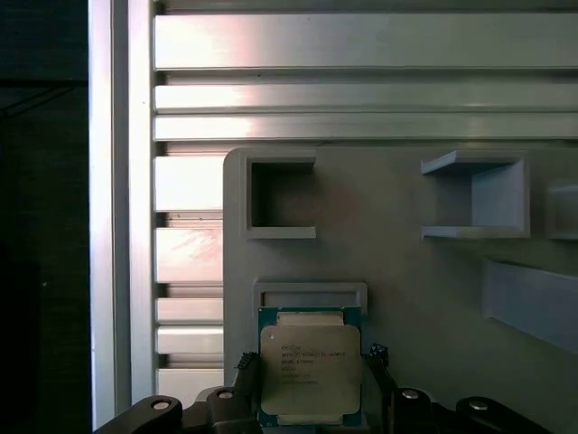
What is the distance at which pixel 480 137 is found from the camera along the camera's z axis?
0.200 m

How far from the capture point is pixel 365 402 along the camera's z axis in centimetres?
14.2

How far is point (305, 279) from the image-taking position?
0.194 metres

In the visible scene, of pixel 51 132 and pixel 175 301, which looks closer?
pixel 175 301

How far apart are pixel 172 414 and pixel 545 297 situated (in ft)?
0.499

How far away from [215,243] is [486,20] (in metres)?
0.197

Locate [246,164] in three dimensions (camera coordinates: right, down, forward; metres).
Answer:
(-0.018, -0.025, 0.157)

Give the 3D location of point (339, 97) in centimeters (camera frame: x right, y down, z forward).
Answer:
(2.9, -7.0, 20.1)

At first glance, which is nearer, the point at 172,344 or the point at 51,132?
the point at 172,344

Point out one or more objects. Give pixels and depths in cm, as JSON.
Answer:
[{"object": "grey fixture plate", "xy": [396, 272], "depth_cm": 19.4}, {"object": "cpu", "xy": [310, 367], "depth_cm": 15.3}]

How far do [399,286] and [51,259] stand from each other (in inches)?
44.85

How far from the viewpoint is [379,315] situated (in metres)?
0.194

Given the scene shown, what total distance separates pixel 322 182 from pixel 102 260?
0.430 ft

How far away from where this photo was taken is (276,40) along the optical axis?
0.200 meters

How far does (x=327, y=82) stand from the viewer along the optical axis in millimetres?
202

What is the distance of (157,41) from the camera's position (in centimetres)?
20.0

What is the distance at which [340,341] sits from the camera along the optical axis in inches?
6.09
